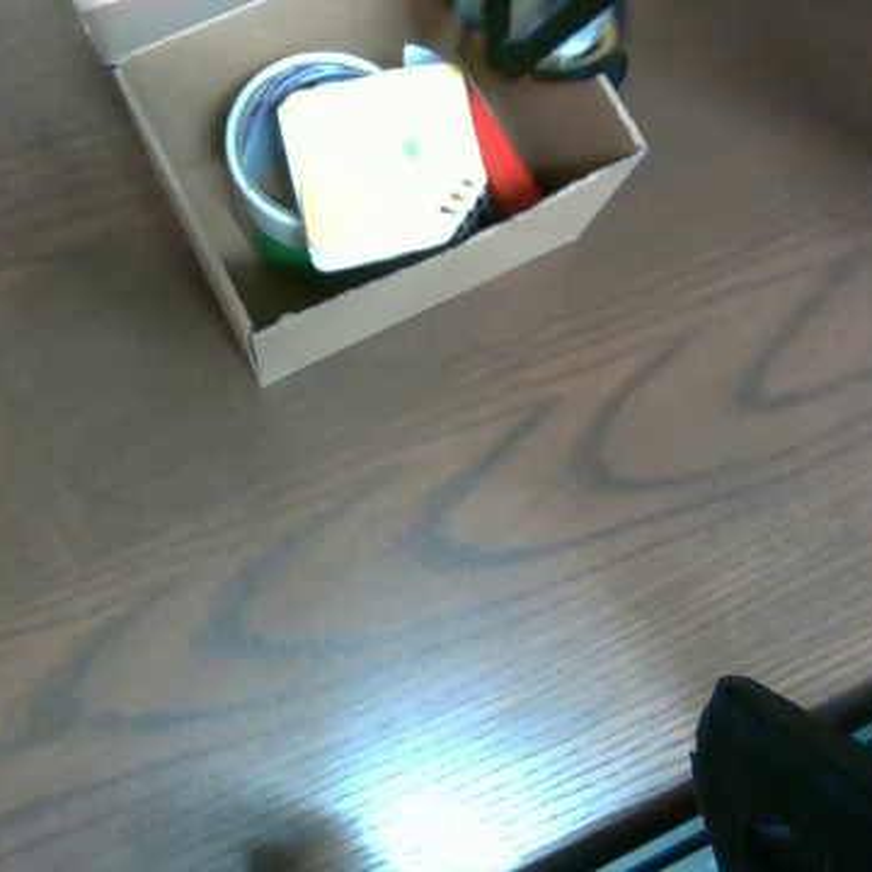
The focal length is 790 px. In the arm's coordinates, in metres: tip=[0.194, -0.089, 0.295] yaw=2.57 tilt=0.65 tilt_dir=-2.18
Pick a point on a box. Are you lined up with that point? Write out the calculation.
Box: at (182, 47)
Spot straight below the gripper: (309, 619)
Offset right in the picture ≈ -0.061 m
Offset up in the picture ≈ 0.250 m
Picture right, in the arm's axes = (cos(yaw), sin(yaw)) = (cos(2.57), sin(2.57)) = (-0.841, 0.541)
Picture up, in the arm's axes = (-sin(yaw), cos(yaw)) = (-0.541, -0.841)
Move = offset right × picture right + offset up × picture up = -0.061 × (-0.841, 0.541) + 0.250 × (-0.541, -0.841) = (-0.084, -0.243) m
Goal = tip + move = (0.194, -0.089) + (-0.084, -0.243) = (0.110, -0.332) m
Length of the move = √((-0.084)² + (-0.243)²) = 0.257 m
Lined up (within 0.02 m)? 0.257 ≥ 0.02, so no
